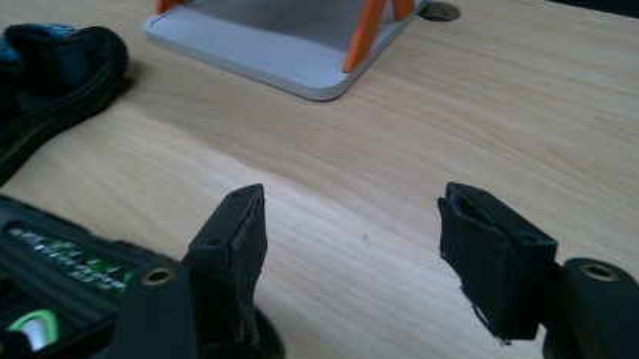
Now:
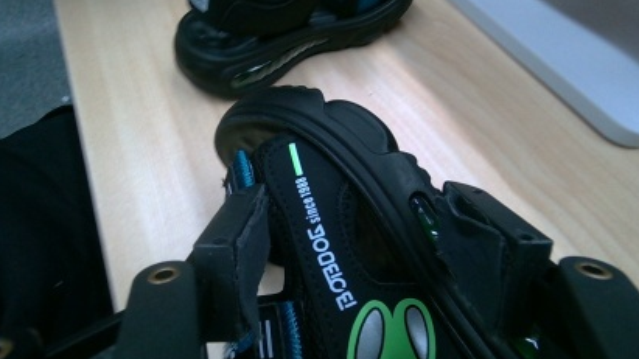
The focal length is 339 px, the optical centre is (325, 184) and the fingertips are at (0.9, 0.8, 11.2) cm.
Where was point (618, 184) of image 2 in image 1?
[330, 127]
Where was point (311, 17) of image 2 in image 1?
[23, 107]
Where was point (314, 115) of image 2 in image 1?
out of view
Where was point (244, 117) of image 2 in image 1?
out of view
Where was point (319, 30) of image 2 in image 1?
[36, 114]
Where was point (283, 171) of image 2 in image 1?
out of view
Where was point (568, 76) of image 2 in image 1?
[271, 69]
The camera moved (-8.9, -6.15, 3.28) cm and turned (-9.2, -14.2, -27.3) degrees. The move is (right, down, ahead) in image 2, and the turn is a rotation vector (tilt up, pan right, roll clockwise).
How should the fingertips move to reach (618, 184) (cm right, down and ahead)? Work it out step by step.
Same point in image 1: (330, 127)
Lens distortion: small
With the camera's turn undone = (330, 127) rotated by (9.2, 14.2, 27.3) degrees = (457, 97)
Parallax in x = 457 - 618 = -161 px
Pixels from centre = 457 - 325 = 132 px
Depth = (focal length * move right - pixels from centre * move ahead) / parallax = (339 * (-8.9) - 132 * 3.28) / (-161) = (-3017.1 - 432.96) / (-161) = -3450.06 / (-161) = 21.4 cm
Right of the camera ~ 18.7 cm
Down from the camera ~ 0.0 cm
Offset = (right, down, depth) - fingertips = (18.7, 0.0, 21.4) - (0.9, 0.8, 11.2) = (17.8, -0.8, 10.2) cm
If I closed now, would that point be between the fingertips? no
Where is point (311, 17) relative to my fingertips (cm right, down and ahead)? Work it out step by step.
Same point in image 1: (23, 107)
Lens distortion: small
With the camera's turn undone = (23, 107) rotated by (9.2, 14.2, 27.3) degrees = (202, -39)
Parallax in x = 202 - 311 = -109 px
Pixels from centre = 202 - 325 = -123 px
Depth = (focal length * move right - pixels from centre * move ahead) / parallax = (339 * (-8.9) - (-123) * 3.28) / (-109) = (-3017.1 - (-403.44)) / (-109) = -2613.66 / (-109) = 24.0 cm
Right of the camera = (x - centre x) * depth / focal length = (311 - 325) * 24.0 / 339 = -1.0 cm
Down from the camera = (y - centre y) * depth / focal length = (17 - 184) * 24.0 / 339 = -11.8 cm
Offset = (right, down, depth) - fingertips = (-1.0, -11.8, 24.0) - (0.9, 0.8, 11.2) = (-1.9, -12.6, 12.8) cm
If I closed now, would that point be between the fingertips? no
